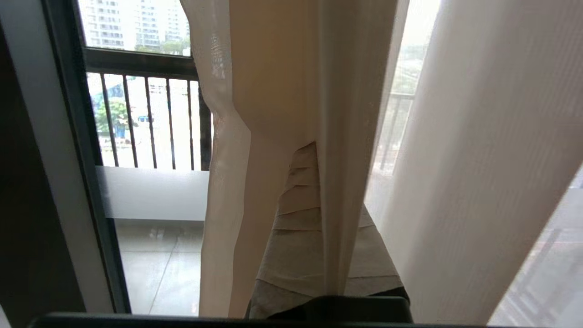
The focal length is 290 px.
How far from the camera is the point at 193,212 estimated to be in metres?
1.898
